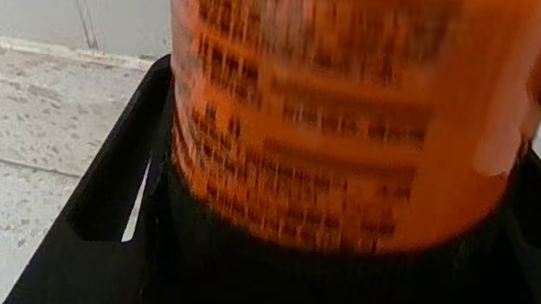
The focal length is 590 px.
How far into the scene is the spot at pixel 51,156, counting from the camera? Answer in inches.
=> Estimated at 7.9 in.
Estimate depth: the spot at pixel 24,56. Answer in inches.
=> Depth: 7.4 in.
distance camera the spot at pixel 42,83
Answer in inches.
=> The spot at pixel 42,83 sits about 7.2 in away.
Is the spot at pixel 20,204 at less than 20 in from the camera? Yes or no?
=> Yes.
